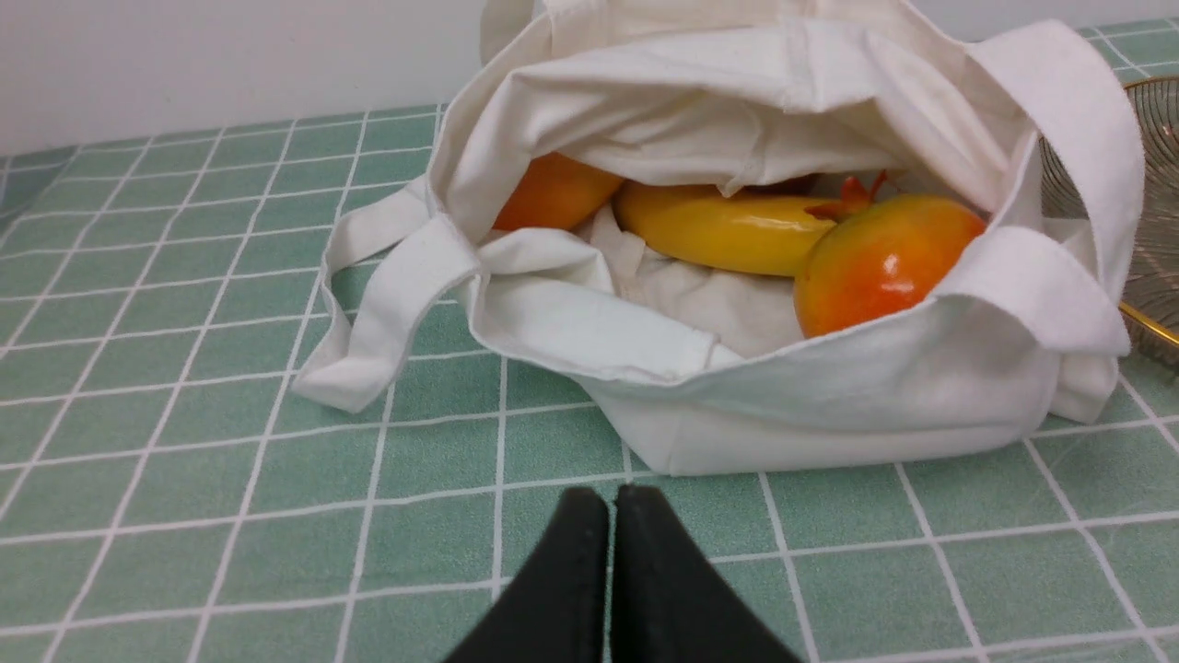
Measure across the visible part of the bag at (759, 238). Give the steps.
True size: about 34.7 cm
Edges: (331, 238), (1134, 238)
Size in the image = 1134 - 331 = 803 px
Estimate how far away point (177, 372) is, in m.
0.389
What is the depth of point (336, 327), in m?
0.378
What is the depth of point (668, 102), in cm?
32.2
